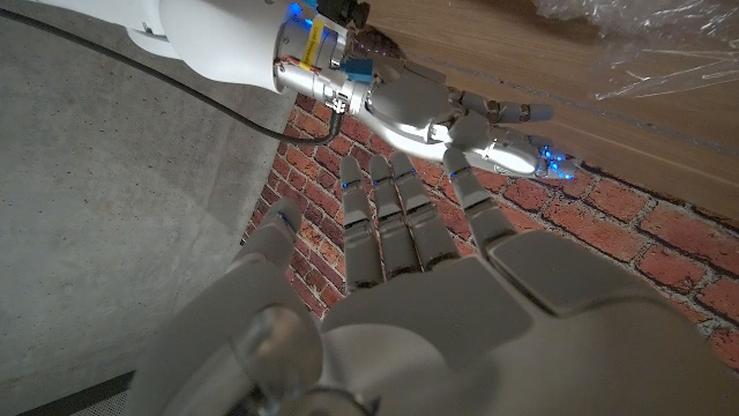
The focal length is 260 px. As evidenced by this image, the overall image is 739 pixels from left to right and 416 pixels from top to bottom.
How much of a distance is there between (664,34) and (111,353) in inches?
68.49

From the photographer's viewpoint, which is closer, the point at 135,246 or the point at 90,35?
the point at 90,35

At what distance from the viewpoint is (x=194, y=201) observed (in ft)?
3.442

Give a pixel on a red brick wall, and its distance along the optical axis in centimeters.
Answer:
(624,232), 54.6 centimeters

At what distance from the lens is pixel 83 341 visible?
39.24 inches

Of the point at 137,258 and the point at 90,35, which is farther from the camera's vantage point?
the point at 137,258

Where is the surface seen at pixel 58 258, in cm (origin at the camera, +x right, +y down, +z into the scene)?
(-96.4, 12.6, 81.1)

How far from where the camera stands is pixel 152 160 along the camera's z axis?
87.5cm

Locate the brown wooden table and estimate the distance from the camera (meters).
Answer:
[520, 58], 0.346 meters

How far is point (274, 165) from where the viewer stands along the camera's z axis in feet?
3.671

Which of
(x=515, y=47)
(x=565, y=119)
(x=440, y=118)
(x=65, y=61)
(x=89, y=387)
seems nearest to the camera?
(x=440, y=118)

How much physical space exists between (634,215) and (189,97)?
125.3 cm

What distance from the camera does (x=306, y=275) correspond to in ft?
3.351

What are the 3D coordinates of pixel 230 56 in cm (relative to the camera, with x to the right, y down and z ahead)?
(-11.5, -12.5, 22.1)

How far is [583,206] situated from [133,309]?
1593mm

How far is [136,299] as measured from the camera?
1070mm

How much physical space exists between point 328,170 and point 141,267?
0.827m

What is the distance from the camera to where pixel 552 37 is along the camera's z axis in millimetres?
282

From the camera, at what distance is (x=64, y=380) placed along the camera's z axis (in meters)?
1.015
